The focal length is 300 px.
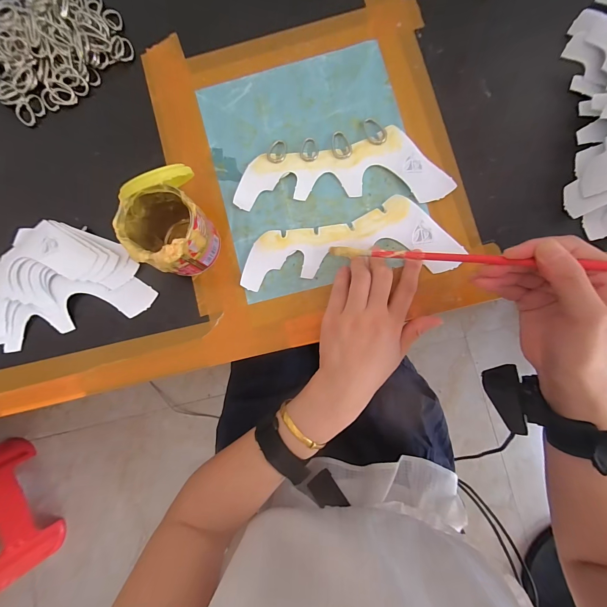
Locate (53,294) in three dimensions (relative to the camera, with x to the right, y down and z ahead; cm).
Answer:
(-25.6, -0.9, 30.4)

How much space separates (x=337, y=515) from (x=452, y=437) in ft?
2.704

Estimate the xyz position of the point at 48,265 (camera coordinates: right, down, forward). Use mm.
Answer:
(-256, -38, 297)

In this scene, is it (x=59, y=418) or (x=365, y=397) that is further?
(x=59, y=418)

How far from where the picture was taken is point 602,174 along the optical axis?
0.279 meters

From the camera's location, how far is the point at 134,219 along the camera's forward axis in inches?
10.44

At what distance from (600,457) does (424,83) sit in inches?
14.80

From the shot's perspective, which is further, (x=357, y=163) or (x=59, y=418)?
(x=59, y=418)

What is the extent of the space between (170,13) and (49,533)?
134.6 centimetres

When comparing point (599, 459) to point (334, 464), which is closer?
point (599, 459)

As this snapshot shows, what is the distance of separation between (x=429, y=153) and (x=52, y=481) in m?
1.381

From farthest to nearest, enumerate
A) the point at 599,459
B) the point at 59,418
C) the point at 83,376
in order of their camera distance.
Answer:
1. the point at 59,418
2. the point at 83,376
3. the point at 599,459

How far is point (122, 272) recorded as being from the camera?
307 mm

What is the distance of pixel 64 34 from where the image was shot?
325 mm

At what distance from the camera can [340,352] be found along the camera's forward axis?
26.8 cm

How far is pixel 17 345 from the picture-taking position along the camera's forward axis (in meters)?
0.308

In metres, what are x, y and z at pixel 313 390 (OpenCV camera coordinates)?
(0.010, 0.082, 0.278)

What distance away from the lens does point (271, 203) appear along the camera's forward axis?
31.4cm

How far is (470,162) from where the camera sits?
311mm

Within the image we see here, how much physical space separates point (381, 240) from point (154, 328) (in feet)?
0.841

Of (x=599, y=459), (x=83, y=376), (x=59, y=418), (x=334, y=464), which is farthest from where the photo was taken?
(x=59, y=418)

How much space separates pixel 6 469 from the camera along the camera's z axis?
0.866 metres

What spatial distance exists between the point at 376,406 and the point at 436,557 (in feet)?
0.691
